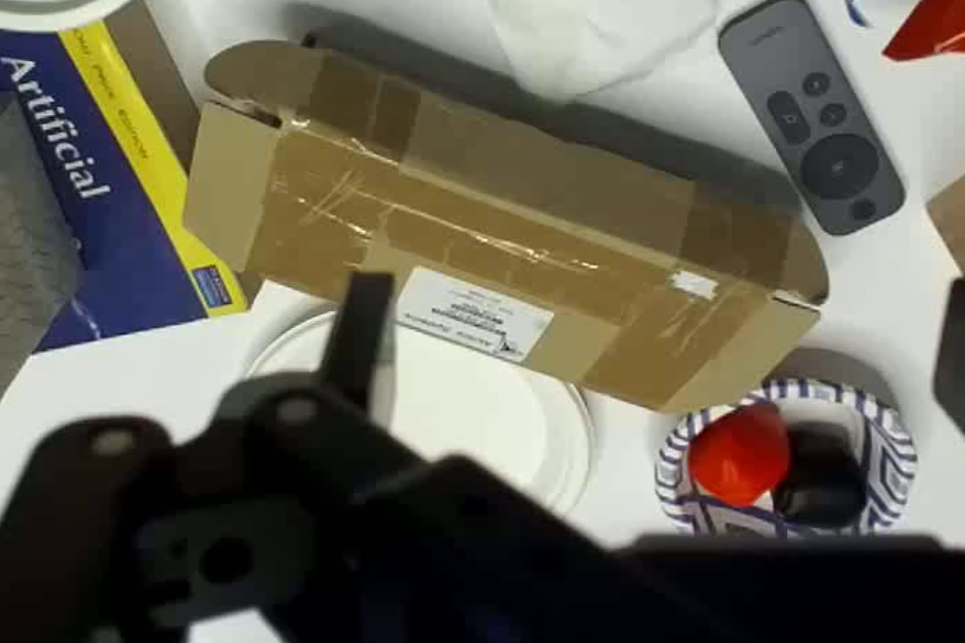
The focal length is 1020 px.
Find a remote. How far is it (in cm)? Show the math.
Position in the image: (811, 109)
Endpoints: (770, 138), (856, 92)
Apparent size = sqrt((856 - 770)^2 + (138 - 92)^2) = 98 px
Actual size: about 4.6 cm
Distance = focal length * actual size / apparent size = 1020 * 4.6 / 98 = 47.9 cm
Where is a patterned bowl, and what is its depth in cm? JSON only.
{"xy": [890, 429], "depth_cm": 58.0}
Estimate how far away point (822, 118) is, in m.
0.51
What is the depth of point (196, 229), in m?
0.53
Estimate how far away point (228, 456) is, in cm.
11.4
